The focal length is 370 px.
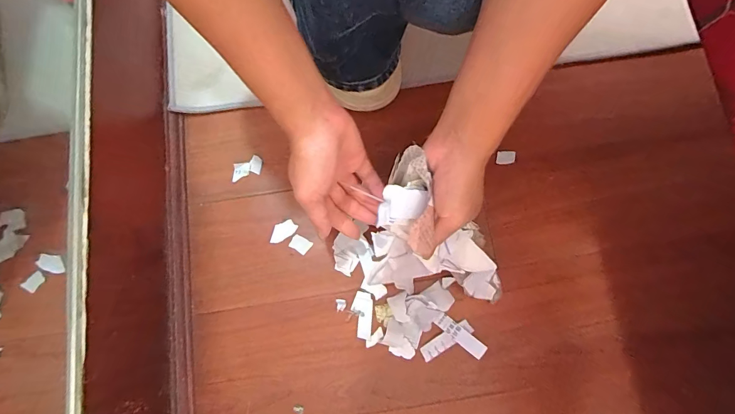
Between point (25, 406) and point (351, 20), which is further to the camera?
point (25, 406)

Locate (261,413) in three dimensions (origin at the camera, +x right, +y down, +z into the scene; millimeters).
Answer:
(-115, 226, 405)

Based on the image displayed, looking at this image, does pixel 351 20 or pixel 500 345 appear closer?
pixel 351 20

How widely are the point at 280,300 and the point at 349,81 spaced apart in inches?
10.20

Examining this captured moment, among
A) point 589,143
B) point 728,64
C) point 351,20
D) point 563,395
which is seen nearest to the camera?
point 728,64

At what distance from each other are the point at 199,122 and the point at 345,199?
232 millimetres

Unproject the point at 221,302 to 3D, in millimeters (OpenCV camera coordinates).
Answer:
(-168, 110, 426)

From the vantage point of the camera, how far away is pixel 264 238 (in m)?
0.440

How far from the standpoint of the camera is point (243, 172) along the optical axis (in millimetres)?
456

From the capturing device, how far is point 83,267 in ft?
0.971

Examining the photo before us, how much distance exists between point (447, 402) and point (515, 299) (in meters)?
0.136

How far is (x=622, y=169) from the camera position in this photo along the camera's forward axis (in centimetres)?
46.2

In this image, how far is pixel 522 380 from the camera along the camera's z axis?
410 mm

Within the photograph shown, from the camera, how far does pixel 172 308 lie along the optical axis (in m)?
0.412

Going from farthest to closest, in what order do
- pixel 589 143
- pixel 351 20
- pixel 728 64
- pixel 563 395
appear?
pixel 589 143 → pixel 563 395 → pixel 351 20 → pixel 728 64

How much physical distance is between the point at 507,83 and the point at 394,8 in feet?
0.400

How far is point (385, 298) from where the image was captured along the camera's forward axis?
1.390 feet

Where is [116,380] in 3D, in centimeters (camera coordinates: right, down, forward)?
(-21.4, 14.8, 31.7)

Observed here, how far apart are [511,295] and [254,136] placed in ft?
1.186

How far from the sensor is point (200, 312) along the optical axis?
1.392ft

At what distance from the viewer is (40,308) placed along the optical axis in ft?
1.417

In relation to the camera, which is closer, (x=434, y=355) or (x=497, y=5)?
(x=497, y=5)

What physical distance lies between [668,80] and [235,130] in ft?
1.747
